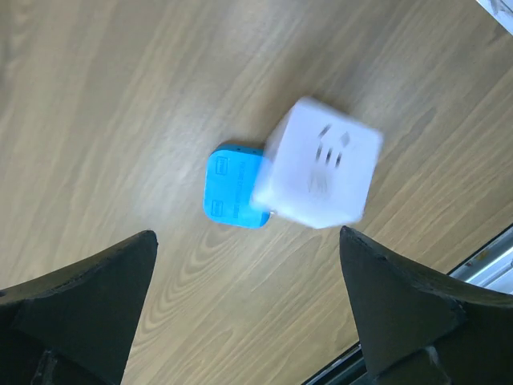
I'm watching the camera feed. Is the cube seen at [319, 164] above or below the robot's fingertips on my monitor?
In the picture, the cube seen at [319, 164] is above the robot's fingertips.
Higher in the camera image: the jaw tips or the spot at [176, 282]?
The jaw tips are higher in the camera image.
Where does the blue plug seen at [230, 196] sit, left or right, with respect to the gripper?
Looks like left.
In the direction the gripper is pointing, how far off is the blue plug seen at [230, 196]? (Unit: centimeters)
Around 8.7cm to go.
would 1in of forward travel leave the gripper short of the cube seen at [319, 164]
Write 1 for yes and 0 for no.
1
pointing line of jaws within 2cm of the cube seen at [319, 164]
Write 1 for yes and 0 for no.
0
